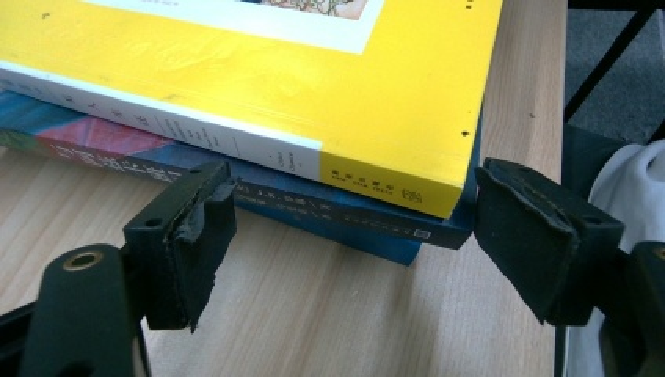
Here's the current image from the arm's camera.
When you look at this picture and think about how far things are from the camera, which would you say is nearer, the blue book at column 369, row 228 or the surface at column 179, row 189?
the surface at column 179, row 189
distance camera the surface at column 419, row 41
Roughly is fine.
11 centimeters
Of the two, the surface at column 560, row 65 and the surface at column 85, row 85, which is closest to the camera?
the surface at column 85, row 85
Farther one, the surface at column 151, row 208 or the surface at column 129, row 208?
the surface at column 129, row 208
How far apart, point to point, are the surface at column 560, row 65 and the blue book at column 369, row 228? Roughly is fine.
17 centimeters
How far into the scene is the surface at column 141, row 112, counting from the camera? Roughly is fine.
11 centimeters
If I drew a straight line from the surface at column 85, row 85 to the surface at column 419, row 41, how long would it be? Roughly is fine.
11 centimeters
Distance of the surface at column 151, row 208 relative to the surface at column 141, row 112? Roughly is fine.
5 centimeters
